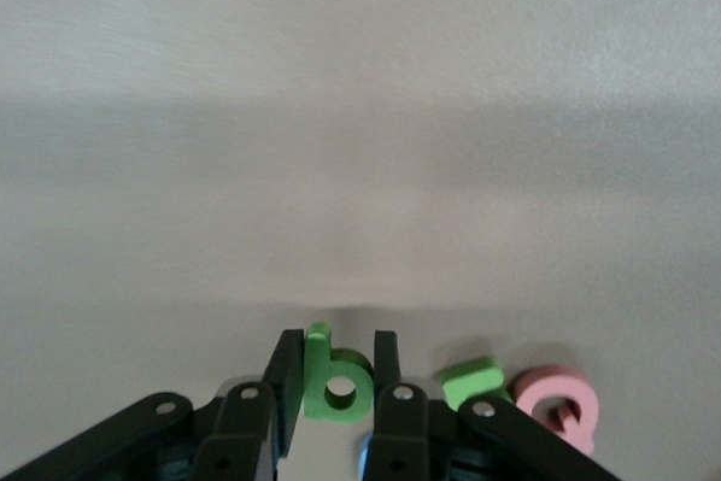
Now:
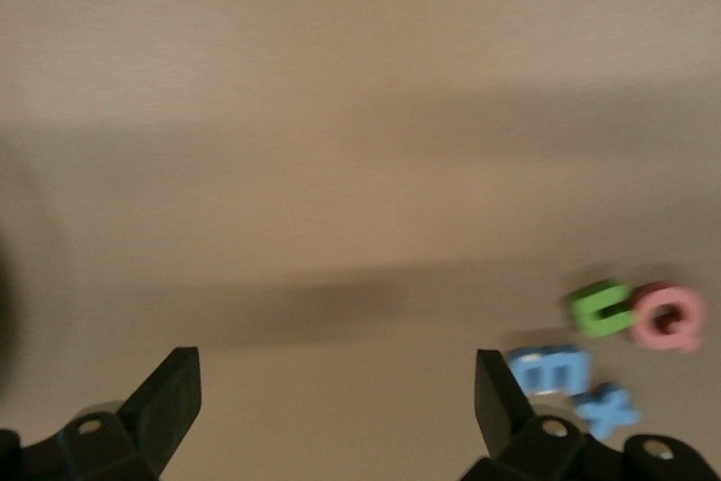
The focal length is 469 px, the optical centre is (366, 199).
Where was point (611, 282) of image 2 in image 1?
[493, 361]
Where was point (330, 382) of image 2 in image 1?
hidden
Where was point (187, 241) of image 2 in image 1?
out of view
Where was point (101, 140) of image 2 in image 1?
out of view
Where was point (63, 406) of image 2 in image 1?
out of view
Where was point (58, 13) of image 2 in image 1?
out of view
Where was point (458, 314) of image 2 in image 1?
hidden
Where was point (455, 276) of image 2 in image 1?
hidden
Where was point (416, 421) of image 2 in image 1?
out of view
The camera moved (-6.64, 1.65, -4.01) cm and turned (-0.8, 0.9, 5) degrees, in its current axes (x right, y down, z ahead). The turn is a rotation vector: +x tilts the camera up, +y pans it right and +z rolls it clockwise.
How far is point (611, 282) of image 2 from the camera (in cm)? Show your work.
Match in image 1: (493, 361)
Lens distortion: small
Without the rotation = (493, 361) rotated by (0.8, -0.9, -5) degrees = (498, 342)
Parallax in x = 498 − 611 = -113 px
Pixels from centre = 498 − 366 = 132 px
Depth = (focal length × move right − pixels from centre × move ahead) ÷ parallax = (469 × (-6.64) − 132 × (-4.01)) ÷ (-113) = (-3114.16 − (-529.32)) ÷ (-113) = -2584.84 ÷ (-113) = 22.9 cm
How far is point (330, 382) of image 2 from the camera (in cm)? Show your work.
Match in image 1: hidden, so can't triangulate
Depth by eye ≈ 24.1 cm
